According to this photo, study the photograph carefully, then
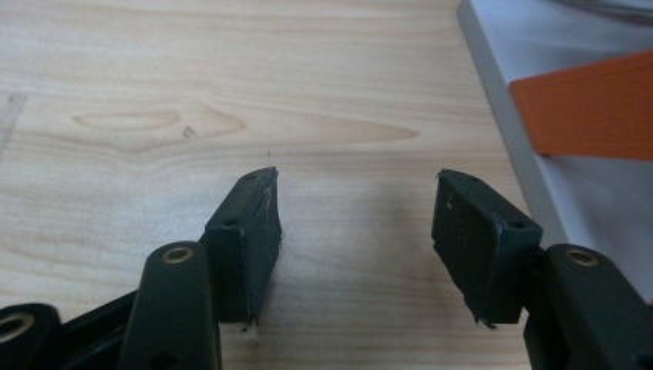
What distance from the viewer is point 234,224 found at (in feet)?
0.23

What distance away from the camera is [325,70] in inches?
6.10

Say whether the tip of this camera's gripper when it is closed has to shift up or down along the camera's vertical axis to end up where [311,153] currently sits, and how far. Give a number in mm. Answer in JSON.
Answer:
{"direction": "up", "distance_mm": 20}

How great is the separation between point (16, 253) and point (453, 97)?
0.18 meters

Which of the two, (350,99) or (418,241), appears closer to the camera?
(418,241)

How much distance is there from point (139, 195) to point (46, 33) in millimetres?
91

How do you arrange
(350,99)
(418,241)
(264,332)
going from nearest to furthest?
(264,332)
(418,241)
(350,99)

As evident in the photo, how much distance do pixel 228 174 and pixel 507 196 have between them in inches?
4.39

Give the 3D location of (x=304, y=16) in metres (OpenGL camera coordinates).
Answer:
(-0.012, 0.086, -0.170)

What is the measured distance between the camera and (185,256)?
2.61 inches

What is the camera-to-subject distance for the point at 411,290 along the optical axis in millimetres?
113

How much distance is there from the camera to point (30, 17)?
14.3cm

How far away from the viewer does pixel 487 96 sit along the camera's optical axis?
163 millimetres

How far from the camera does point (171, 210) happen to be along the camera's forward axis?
0.11 metres

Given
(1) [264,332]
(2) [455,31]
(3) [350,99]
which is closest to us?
(1) [264,332]

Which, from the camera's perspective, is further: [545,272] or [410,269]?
[410,269]

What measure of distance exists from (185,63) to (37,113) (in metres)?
0.06

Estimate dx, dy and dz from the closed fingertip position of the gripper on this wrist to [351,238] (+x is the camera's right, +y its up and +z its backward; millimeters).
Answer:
(-1, -11, -5)

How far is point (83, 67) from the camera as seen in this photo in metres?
0.14

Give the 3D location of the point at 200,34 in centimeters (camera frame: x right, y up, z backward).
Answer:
(-5.8, 7.0, -15.4)

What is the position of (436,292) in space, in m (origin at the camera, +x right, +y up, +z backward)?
(0.038, -0.036, -0.114)

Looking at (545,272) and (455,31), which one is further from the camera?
(455,31)

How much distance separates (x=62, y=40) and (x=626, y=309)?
7.82 inches

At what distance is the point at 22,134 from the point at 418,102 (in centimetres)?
15.6

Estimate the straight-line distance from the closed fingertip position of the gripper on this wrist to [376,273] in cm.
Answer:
2.4

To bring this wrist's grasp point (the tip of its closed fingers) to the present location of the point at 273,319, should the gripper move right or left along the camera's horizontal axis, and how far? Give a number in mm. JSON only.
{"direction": "left", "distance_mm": 26}

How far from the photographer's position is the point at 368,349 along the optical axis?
0.336ft
